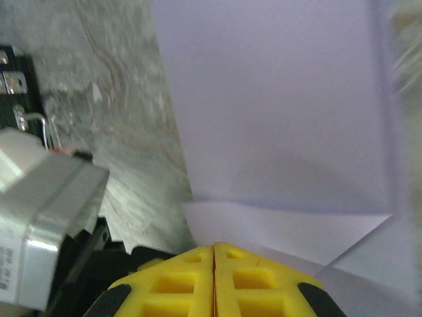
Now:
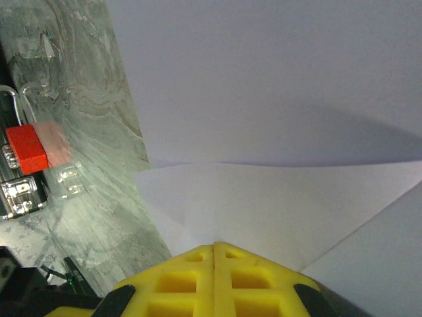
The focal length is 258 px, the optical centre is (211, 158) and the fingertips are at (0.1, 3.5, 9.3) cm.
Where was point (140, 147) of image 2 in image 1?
[182, 180]
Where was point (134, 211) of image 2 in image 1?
[168, 231]
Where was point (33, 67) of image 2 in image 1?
[73, 104]
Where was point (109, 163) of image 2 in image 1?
[147, 190]
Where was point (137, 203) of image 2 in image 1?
[172, 224]
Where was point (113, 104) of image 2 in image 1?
[159, 145]
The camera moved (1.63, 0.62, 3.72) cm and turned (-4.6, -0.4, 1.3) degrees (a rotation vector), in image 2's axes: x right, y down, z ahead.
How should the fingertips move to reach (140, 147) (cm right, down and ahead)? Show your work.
Match in image 1: (182, 180)
Lens distortion: small
Corrected for the turn = (182, 180) rotated by (4.6, 0.4, -1.3) degrees = (184, 160)
Parallax in x = 184 - 140 = 44 px
Pixels from centre = 184 - 211 = -27 px
Depth = (focal length · move right - pixels from centre · move ahead) / parallax = (258 · 1.63 - (-27) · 3.72) / 44 = (420.54 - (-100.44)) / 44 = 520.98 / 44 = 11.8 cm
Right of the camera = (x - centre x) · depth / focal length = (140 - 211) · 11.8 / 258 = -3.2 cm
Down from the camera = (y - centre y) · depth / focal length = (147 - 158) · 11.8 / 258 = -0.5 cm
Offset = (right, down, depth) - fingertips = (-3.2, -0.5, 11.8) - (0.1, 3.5, 9.3) = (-3.3, -4.0, 2.5) cm
Between the fingers? no
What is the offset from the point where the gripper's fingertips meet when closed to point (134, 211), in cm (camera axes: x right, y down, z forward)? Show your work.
Match in image 1: (168, 231)
Lens distortion: small
Corrected for the turn = (168, 231) rotated by (4.6, 0.4, -1.3) degrees = (172, 210)
Parallax in x = 172 - 134 = 38 px
Pixels from centre = 172 - 211 = -39 px
Depth = (focal length · move right - pixels from centre · move ahead) / parallax = (258 · 1.63 - (-39) · 3.72) / 38 = (420.54 - (-145.08)) / 38 = 565.62 / 38 = 14.9 cm
Right of the camera = (x - centre x) · depth / focal length = (134 - 211) · 14.9 / 258 = -4.4 cm
Down from the camera = (y - centre y) · depth / focal length = (211 - 158) · 14.9 / 258 = 3.1 cm
Offset = (right, down, depth) - fingertips = (-4.4, 3.1, 14.9) - (0.1, 3.5, 9.3) = (-4.5, -0.4, 5.6) cm
Between the fingers? no
